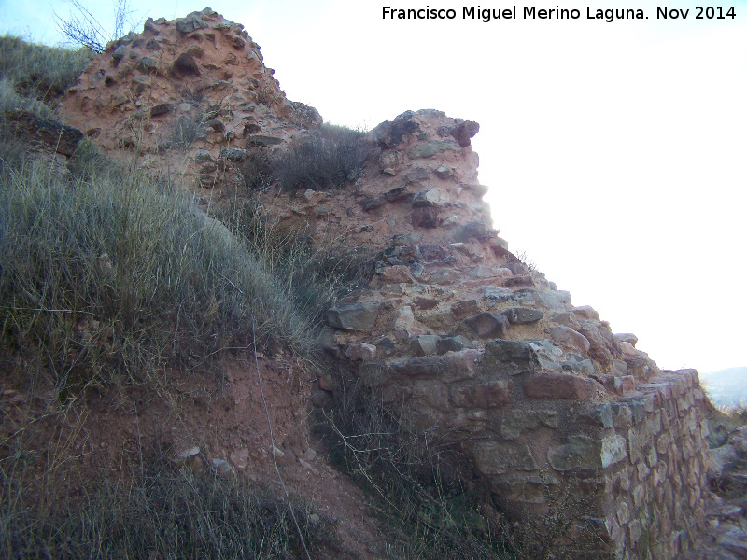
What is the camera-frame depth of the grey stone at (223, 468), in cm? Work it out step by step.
Edge pixels: (215, 458), (229, 476)
Real size parallel to the image plane ≈ 9.9 cm
Size in the image = √((229 − 215)² + (476 − 458)²) = 23 px
Focal length ≈ 480 px
Depth = focal length × real size / size in the image = 480 × 9.9 / 23 = 206.6 cm
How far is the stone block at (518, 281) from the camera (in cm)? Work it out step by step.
Edge pixels: (504, 281), (533, 280)
Real size parallel to the image plane ≈ 20.4 cm
Size in the image = √((533 − 504)² + (281 − 280)²) = 29 px
Depth = focal length × real size / size in the image = 480 × 20.4 / 29 = 337.7 cm
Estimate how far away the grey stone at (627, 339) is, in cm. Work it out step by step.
Edge pixels: (614, 334), (637, 342)
Real size parallel to the image plane ≈ 20.8 cm
Size in the image = √((637 − 614)² + (342 − 334)²) = 24 px
Depth = focal length × real size / size in the image = 480 × 20.8 / 24 = 416.0 cm
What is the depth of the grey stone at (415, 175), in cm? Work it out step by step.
Edge pixels: (405, 177), (428, 173)
Real size parallel to the image plane ≈ 22.6 cm
Size in the image = √((428 − 405)² + (177 − 173)²) = 23 px
Depth = focal length × real size / size in the image = 480 × 22.6 / 23 = 471.7 cm
